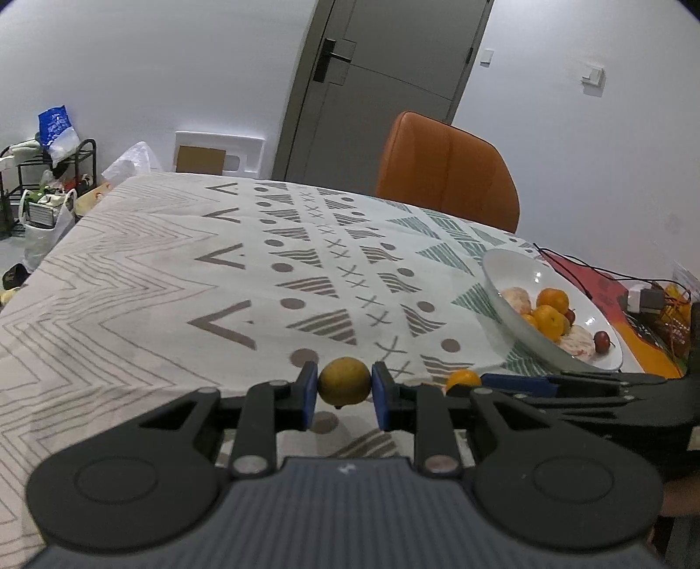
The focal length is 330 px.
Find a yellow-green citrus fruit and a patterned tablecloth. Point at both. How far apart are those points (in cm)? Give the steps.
Yellow-green citrus fruit: pixel (344, 380), depth ≈ 12.9 cm
Patterned tablecloth: pixel (175, 272), depth ≈ 23.1 cm
Offset across the image ≈ 14.4 cm
Depth offset = 23.1 − 12.9 = 10.2 cm
Total distance = √(offset across the image² + depth offset²) = √(14.4² + 10.2²) = 17.6 cm
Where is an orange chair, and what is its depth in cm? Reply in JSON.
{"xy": [446, 171], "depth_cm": 78.4}
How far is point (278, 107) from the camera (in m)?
1.38
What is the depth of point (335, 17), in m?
1.14
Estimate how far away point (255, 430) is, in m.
0.07
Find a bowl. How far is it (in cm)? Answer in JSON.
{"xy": [521, 272], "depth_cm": 37.5}
